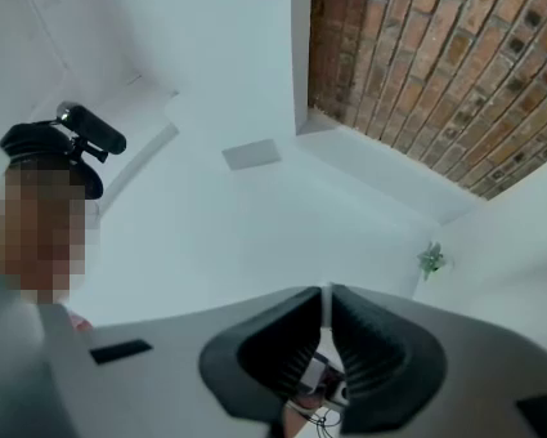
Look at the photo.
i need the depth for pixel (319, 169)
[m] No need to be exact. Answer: 0.72 meters.
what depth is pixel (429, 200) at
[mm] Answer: 538 millimeters.
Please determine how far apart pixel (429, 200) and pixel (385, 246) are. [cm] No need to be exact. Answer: 24 centimeters.
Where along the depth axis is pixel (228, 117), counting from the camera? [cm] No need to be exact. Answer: 81 centimeters.
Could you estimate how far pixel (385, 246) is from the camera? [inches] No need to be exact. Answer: 26 inches.
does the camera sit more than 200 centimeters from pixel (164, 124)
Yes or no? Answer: No.
